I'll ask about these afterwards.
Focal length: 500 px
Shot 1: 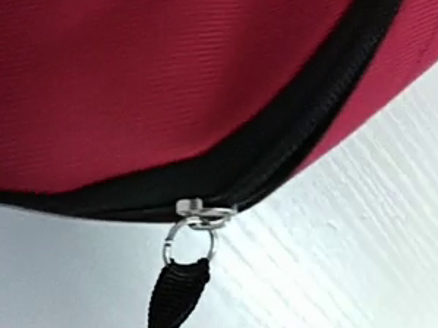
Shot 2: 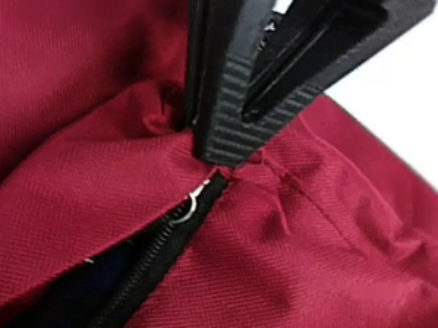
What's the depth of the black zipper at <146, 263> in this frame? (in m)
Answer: 0.136 meters
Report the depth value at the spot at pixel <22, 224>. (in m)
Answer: 0.113 meters
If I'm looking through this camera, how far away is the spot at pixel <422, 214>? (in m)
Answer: 0.203 meters
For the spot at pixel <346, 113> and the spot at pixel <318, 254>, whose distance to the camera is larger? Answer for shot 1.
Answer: The spot at pixel <318, 254>
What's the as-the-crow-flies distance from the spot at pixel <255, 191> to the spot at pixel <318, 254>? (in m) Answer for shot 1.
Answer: 0.039 meters
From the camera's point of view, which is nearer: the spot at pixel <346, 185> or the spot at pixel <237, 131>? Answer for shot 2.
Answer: The spot at pixel <237, 131>
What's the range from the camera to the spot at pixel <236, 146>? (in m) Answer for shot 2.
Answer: 0.139 meters
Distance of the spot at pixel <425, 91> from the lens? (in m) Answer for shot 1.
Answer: 0.164 meters
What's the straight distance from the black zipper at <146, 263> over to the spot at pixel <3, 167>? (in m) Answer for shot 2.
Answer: 0.054 meters
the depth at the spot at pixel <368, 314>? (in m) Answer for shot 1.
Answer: 0.165 meters
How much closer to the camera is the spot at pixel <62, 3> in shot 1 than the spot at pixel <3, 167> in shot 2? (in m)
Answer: 0.026 meters
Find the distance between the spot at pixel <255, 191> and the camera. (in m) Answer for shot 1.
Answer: 0.136 meters
